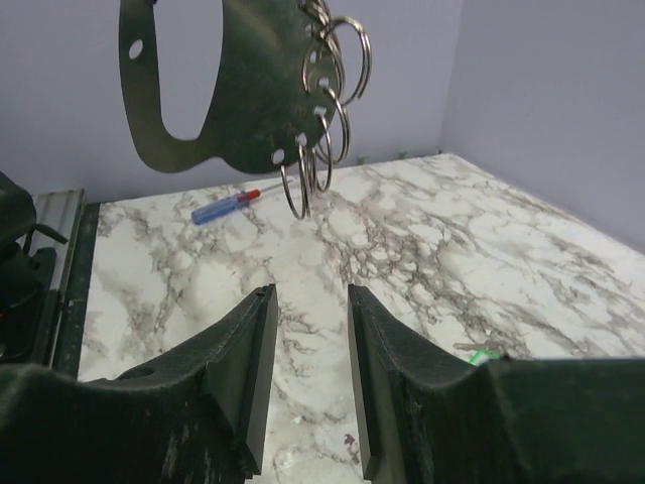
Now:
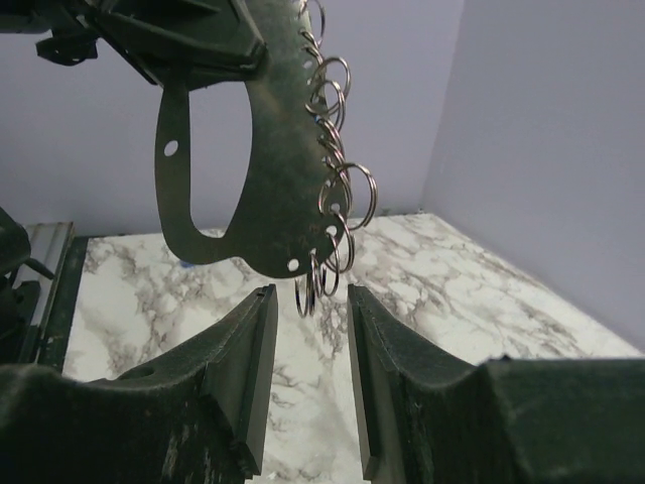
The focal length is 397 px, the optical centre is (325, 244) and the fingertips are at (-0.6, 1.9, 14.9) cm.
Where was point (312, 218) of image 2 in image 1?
[297, 98]
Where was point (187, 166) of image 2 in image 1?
[155, 68]
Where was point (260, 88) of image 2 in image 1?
out of view
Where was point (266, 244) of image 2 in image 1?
[246, 138]
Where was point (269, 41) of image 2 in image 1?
out of view
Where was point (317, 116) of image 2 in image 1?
out of view
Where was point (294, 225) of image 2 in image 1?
[277, 110]
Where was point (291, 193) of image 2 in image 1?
[271, 73]
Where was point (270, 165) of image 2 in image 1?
[245, 47]
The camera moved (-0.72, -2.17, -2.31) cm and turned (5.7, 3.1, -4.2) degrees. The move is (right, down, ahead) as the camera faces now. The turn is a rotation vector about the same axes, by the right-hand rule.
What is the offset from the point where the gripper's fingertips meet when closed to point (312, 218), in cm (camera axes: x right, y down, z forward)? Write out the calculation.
In image 1: (297, 98)
Lens distortion: small
Without the rotation = (297, 98) rotated by (-5.7, -3.1, 4.2) degrees = (286, 138)
Parallax in y = 138 − 218 = -80 px
Pixels from centre = 138 − 244 = -106 px
Depth = (focal length × move down − pixels from centre × move ahead) / parallax = (397 × (-2.17) − (-106) × (-2.31)) / (-80) = (-861.49 − 244.86) / (-80) = -1106.35 / (-80) = 13.8 cm
Right of the camera = (x − centre x) × depth / focal length = (312 − 325) × 13.8 / 397 = -0.5 cm
Down from the camera = (y − centre y) × depth / focal length = (218 − 244) × 13.8 / 397 = -0.9 cm
From the fingertips = (right, down, depth) − fingertips = (-0.5, -0.9, 13.8) − (-0.6, 1.9, 14.9) = (0.1, -2.8, -1.1) cm
Is that point where the fingertips would close? no
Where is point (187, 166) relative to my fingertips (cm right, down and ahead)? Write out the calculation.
In image 1: (155, 68)
Lens distortion: small
Without the rotation = (155, 68) rotated by (-5.7, -3.1, 4.2) degrees = (148, 98)
Parallax in y = 98 − 166 = -68 px
Pixels from centre = 98 − 244 = -146 px
Depth = (focal length × move down − pixels from centre × move ahead) / parallax = (397 × (-2.17) − (-146) × (-2.31)) / (-68) = (-861.49 − 337.26) / (-68) = -1198.75 / (-68) = 17.6 cm
Right of the camera = (x − centre x) × depth / focal length = (187 − 325) × 17.6 / 397 = -6.1 cm
Down from the camera = (y − centre y) × depth / focal length = (166 − 244) × 17.6 / 397 = -3.5 cm
From the fingertips = (right, down, depth) − fingertips = (-6.1, -3.5, 17.6) − (-0.6, 1.9, 14.9) = (-5.5, -5.4, 2.7) cm
Is that point where the fingertips would close? no
